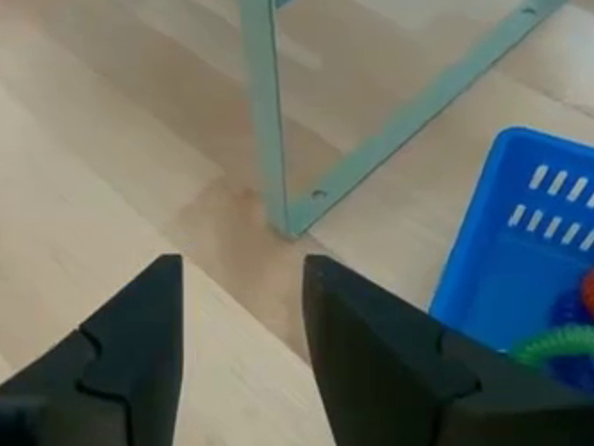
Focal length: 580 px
lens-to-pixel [553, 334] distance	9.0 inches
depth of pixel [370, 61]	13.2 inches
pixel [65, 138] camera range	12.2 inches
range to pixel [16, 68]	13.3 inches
